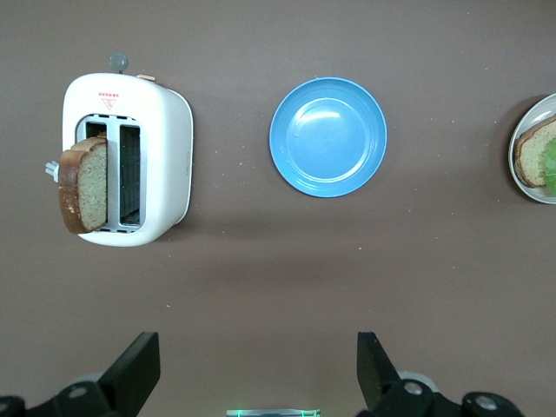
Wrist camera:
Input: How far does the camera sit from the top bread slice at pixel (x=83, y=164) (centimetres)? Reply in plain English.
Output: Around 36.8cm.
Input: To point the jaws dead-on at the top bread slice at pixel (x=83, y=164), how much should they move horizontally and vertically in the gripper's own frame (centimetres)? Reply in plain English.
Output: I'd say 20.7cm to the left and 9.6cm up.
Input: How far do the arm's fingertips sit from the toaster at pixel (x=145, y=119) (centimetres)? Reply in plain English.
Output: The gap is 34.7cm.
